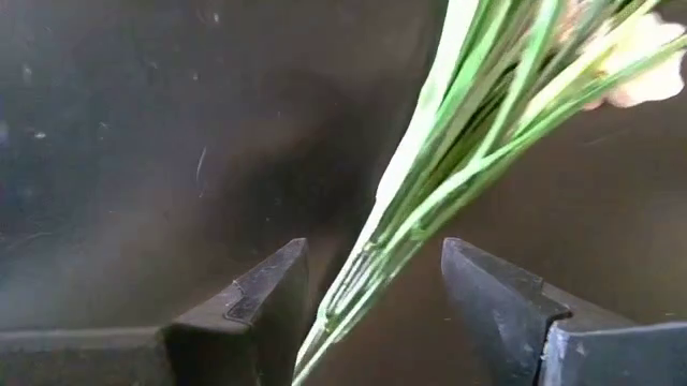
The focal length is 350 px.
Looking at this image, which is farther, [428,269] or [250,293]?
[428,269]

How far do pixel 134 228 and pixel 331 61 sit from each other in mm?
94

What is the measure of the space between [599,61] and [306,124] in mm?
103

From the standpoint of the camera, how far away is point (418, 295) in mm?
142

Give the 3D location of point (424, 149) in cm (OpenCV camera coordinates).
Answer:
(2.6, -1.5, 11.9)

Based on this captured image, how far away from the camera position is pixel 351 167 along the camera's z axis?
129mm

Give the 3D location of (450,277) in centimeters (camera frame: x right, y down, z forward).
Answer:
(2.9, 2.4, 9.9)

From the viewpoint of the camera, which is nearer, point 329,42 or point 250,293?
point 250,293

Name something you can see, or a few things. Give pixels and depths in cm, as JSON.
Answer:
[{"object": "stem", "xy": [429, 182], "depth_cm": 12.5}]

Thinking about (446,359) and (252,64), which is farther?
(446,359)

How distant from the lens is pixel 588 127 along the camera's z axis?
13.3 centimetres

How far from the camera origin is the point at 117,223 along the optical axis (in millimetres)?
127

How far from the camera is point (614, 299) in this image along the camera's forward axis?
154 millimetres

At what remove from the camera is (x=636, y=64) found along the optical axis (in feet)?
0.40

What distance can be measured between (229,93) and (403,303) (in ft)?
0.34

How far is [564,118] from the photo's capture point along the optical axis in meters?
0.12

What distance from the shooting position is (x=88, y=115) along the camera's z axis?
0.385 ft

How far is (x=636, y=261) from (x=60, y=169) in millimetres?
231
